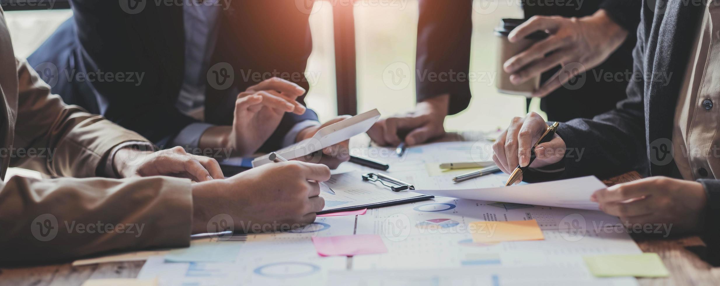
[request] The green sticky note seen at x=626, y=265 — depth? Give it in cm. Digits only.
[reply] 66.3
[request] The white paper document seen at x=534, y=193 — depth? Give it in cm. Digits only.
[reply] 77.7
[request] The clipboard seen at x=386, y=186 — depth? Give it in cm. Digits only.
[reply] 95.5
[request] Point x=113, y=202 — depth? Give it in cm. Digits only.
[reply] 74.0
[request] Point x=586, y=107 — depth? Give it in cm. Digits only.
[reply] 142.0
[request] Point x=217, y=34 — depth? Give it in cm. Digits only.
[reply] 136.1
